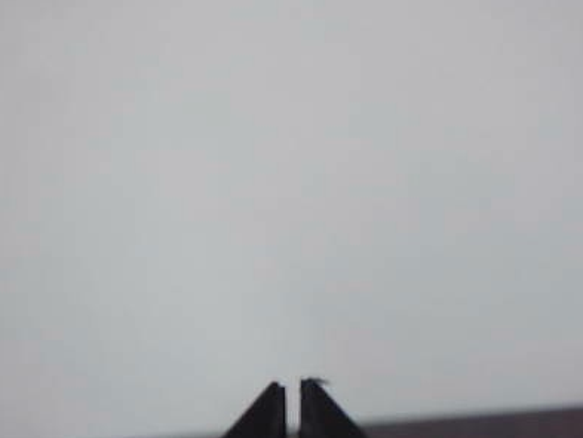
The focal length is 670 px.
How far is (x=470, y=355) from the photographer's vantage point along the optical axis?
29.15 inches

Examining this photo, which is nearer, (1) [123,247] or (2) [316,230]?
(2) [316,230]

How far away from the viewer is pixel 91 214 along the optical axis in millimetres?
801

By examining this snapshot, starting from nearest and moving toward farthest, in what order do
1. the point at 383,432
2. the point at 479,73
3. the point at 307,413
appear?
the point at 307,413 < the point at 479,73 < the point at 383,432

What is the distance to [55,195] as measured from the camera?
2.646 ft

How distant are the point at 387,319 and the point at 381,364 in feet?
0.18

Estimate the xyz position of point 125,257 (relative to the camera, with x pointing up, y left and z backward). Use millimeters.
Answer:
(-46, 199, -802)

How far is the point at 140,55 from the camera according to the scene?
76.0 centimetres

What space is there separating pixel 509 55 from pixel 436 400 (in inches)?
15.01

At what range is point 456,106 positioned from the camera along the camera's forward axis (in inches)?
27.64

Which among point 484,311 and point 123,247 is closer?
point 484,311

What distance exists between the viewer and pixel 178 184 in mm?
774

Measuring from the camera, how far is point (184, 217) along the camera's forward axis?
0.78m

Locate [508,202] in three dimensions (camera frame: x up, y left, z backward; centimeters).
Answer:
(1.7, -22.7, -70.5)

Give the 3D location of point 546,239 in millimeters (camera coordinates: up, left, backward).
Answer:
(-22, -267, -703)

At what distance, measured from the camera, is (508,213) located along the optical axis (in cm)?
70.6

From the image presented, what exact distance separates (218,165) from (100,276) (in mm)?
206

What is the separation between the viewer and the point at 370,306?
2.468 feet

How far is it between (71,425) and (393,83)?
1.913 feet

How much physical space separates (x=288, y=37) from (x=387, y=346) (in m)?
0.36

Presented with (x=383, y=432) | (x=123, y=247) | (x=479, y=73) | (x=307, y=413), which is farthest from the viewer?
(x=123, y=247)

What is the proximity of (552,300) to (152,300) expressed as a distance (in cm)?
45.5

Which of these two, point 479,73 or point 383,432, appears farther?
point 383,432
